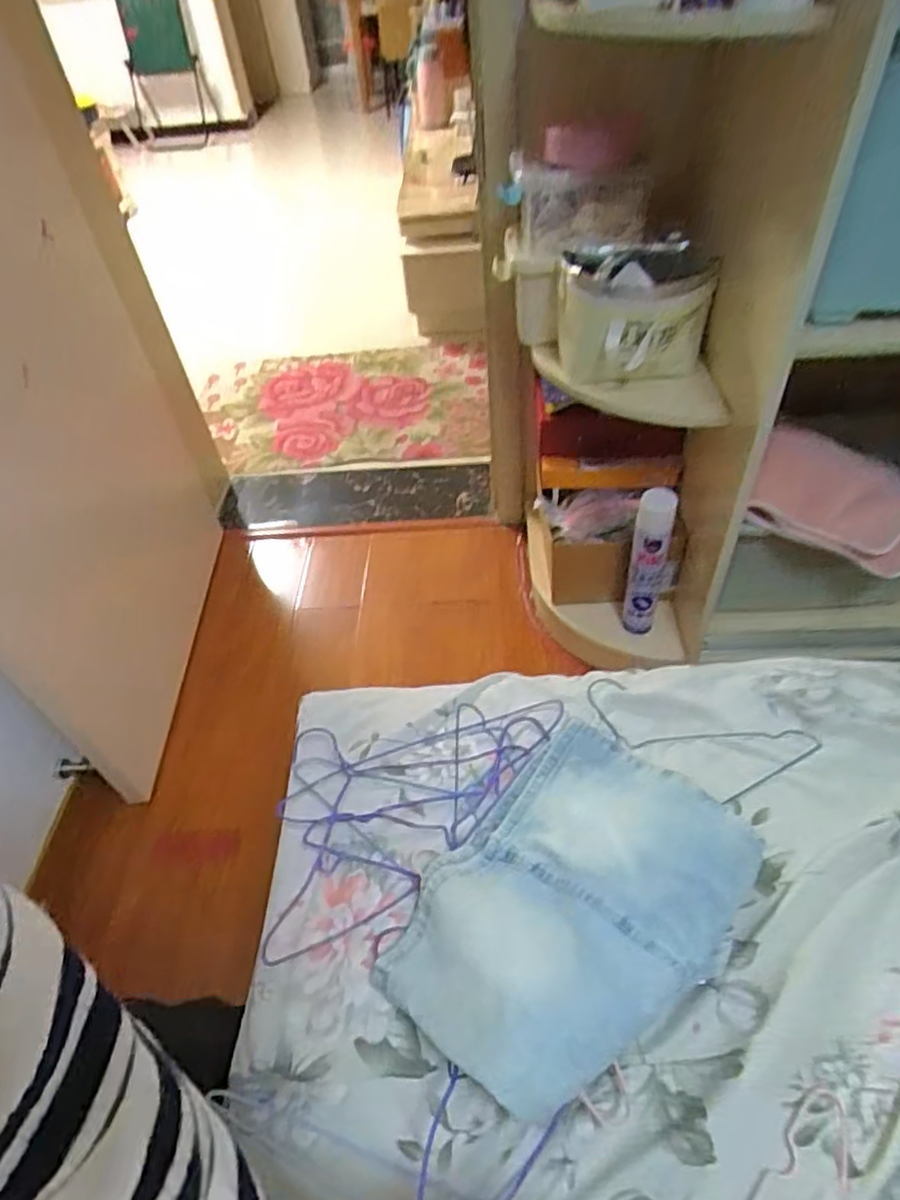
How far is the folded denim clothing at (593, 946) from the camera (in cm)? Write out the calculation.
Edges: (691, 784), (442, 1057)
True span ≈ 36.0 cm
Apparent span = √((691 - 442)² + (1057 - 784)²) = 369 px
Focal length ≈ 670 px
Depth = focal length × true span / apparent span = 670 × 36.0 / 369 = 65.4 cm
